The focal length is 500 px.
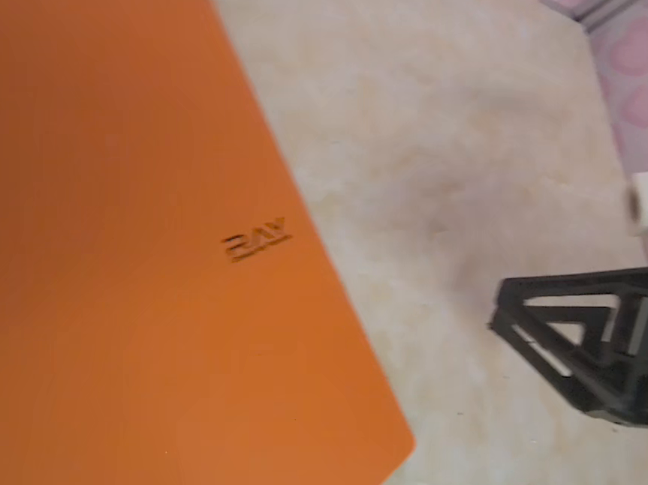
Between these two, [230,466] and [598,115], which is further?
[598,115]

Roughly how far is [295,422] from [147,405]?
0.078 m

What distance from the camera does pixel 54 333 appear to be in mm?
239

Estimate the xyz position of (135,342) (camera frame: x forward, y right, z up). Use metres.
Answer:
(0.255, -0.087, -0.046)

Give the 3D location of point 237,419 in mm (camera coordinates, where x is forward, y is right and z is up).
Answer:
(268, -43, -86)

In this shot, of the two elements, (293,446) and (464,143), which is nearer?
(293,446)

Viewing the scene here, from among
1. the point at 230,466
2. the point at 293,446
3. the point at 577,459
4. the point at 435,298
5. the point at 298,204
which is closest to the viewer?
the point at 230,466

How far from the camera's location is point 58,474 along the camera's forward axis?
224 millimetres

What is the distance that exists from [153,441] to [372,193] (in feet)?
0.678

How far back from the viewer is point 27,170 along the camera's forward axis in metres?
0.256

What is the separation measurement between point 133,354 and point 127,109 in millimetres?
121

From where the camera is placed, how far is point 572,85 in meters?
0.595

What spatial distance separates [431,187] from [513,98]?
182 millimetres

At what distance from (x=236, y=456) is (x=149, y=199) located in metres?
0.131

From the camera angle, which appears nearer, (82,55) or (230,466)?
(230,466)

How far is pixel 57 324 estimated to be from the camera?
0.790ft

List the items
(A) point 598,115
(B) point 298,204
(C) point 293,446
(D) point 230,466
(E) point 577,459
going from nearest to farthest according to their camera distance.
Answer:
1. (D) point 230,466
2. (C) point 293,446
3. (B) point 298,204
4. (E) point 577,459
5. (A) point 598,115

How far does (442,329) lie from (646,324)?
16.4cm

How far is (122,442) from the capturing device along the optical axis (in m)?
0.239

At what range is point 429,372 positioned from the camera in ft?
1.150

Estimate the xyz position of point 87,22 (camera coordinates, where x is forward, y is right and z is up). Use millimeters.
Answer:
(291, -119, 106)

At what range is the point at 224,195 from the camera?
30.2 centimetres

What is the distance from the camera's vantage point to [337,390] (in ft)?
0.989
